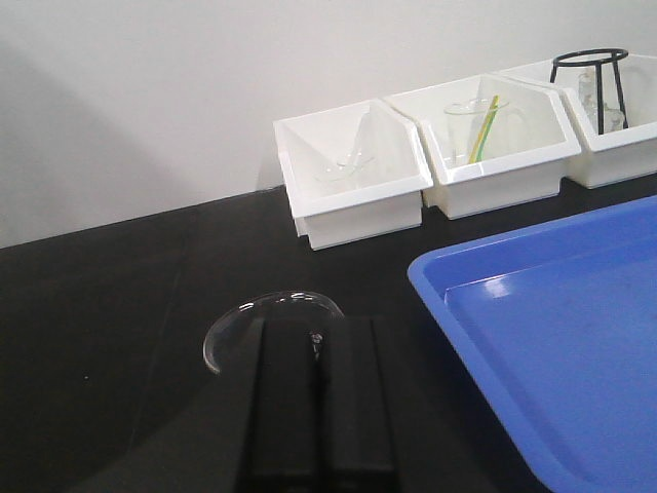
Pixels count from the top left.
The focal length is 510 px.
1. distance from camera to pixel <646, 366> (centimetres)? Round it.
32 cm.
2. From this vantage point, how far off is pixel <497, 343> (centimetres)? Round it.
37 cm.
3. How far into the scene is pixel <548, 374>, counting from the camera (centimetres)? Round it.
33 cm.
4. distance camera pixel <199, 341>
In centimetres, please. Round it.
45 cm.
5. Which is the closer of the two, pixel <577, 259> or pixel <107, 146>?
Pixel <577, 259>.
